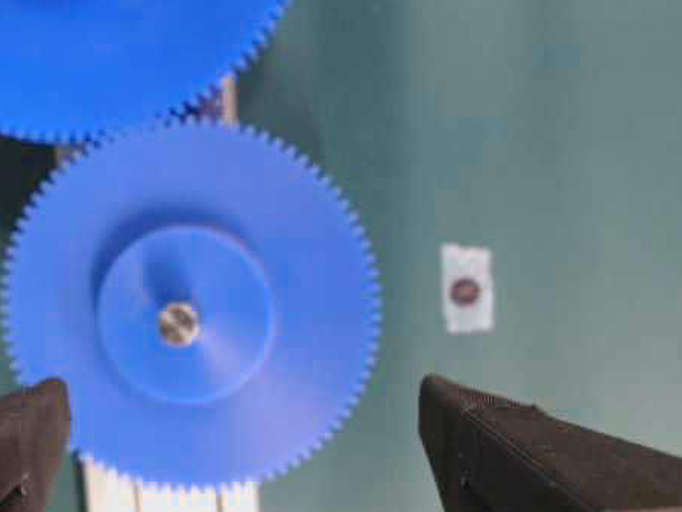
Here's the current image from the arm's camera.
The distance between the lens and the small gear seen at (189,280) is 12 in.
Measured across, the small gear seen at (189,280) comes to 5 in.
